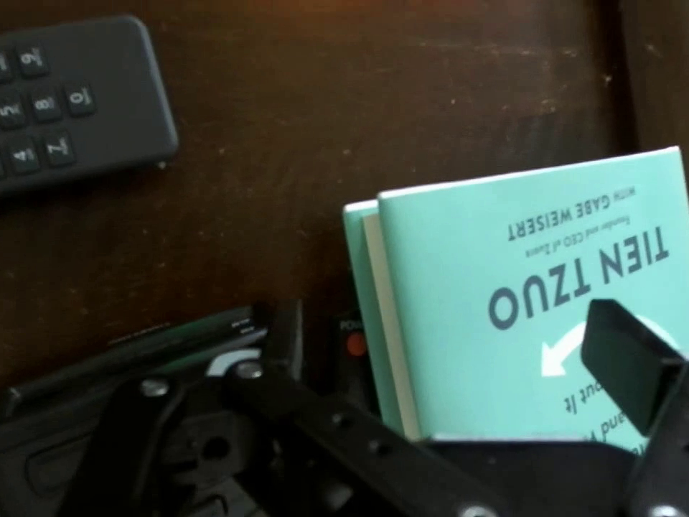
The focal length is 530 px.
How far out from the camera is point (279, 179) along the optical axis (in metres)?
0.203

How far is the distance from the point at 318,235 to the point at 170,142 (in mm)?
67

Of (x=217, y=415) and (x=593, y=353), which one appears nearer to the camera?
(x=217, y=415)

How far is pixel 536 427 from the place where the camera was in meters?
0.181

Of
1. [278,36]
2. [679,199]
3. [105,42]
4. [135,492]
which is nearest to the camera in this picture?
[135,492]

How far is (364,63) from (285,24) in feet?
0.114

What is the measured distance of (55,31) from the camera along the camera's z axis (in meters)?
0.155

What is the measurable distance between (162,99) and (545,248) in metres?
0.139

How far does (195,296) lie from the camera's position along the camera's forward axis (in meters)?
0.193

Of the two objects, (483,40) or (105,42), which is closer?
(105,42)

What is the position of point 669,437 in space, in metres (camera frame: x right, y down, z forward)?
(0.053, 0.029, 0.087)

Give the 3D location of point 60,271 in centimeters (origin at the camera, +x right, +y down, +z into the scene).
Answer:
(-9.6, 0.4, 17.8)

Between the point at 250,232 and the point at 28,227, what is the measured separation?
74 millimetres

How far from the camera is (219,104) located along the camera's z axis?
7.70 inches

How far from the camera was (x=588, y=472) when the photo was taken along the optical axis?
88 mm

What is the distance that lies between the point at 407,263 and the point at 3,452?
0.126m

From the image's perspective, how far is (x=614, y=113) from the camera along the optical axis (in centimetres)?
25.5

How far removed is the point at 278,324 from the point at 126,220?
8.2 cm

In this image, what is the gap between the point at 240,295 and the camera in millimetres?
198

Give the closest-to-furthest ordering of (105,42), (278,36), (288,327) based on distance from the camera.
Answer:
(288,327), (105,42), (278,36)

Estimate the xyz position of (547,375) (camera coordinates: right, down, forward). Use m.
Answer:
(0.071, 0.041, 0.185)

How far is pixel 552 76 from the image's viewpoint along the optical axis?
0.244 meters

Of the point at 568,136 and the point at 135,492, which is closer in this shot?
the point at 135,492
